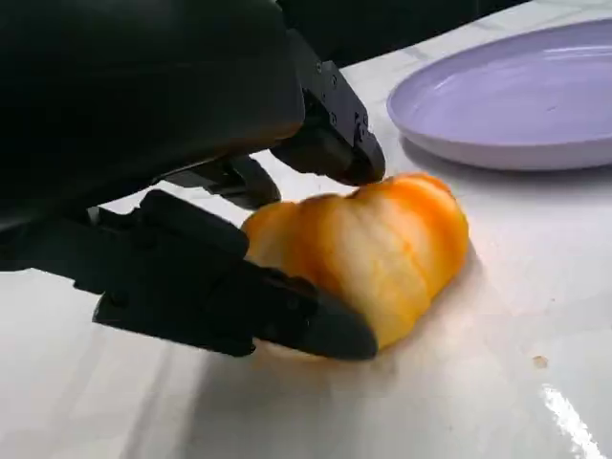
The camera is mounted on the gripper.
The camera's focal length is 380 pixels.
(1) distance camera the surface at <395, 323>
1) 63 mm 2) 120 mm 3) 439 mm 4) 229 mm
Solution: 2)
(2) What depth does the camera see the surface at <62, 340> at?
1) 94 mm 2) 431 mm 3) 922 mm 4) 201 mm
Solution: 4)
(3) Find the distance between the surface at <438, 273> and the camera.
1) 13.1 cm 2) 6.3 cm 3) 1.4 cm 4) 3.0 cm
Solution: 1)
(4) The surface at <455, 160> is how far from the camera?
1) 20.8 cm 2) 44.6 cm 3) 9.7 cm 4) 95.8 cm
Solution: 1)
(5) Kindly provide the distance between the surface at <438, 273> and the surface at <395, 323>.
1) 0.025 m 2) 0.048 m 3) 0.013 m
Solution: 1)
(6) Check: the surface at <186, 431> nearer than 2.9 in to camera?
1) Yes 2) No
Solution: 2)
